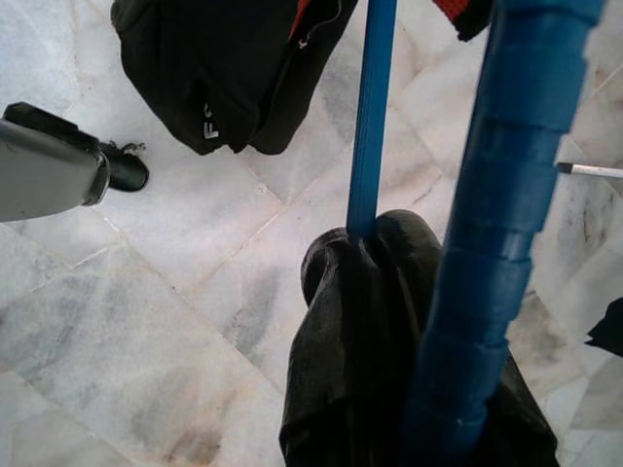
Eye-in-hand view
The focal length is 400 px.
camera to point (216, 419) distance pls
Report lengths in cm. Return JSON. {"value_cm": 78}
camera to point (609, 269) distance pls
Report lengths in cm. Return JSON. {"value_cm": 101}
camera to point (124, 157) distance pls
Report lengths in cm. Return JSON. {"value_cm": 64}
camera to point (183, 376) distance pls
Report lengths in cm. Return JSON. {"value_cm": 75}
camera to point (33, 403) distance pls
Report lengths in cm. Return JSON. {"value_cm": 69}
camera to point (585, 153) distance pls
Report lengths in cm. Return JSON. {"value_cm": 94}
